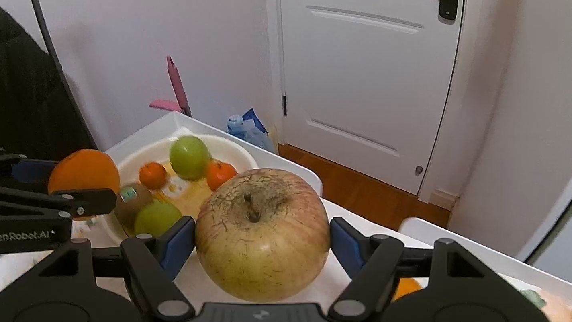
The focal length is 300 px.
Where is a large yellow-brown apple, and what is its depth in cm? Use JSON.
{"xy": [261, 228], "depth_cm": 11.6}
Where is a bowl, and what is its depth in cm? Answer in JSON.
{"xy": [226, 150], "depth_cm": 40.1}
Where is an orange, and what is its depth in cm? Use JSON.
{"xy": [87, 169], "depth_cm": 19.4}
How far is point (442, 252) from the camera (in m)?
0.075
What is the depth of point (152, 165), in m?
0.374
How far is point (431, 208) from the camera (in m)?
1.228
